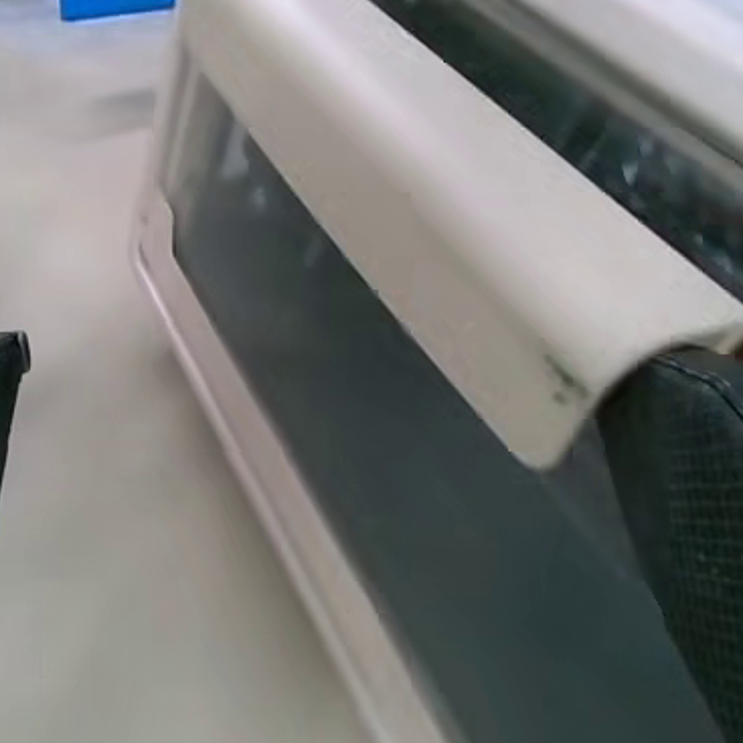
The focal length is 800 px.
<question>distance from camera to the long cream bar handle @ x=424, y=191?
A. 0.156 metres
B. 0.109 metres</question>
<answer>B. 0.109 metres</answer>
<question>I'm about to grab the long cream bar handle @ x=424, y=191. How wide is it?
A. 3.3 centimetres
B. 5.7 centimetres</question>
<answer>A. 3.3 centimetres</answer>
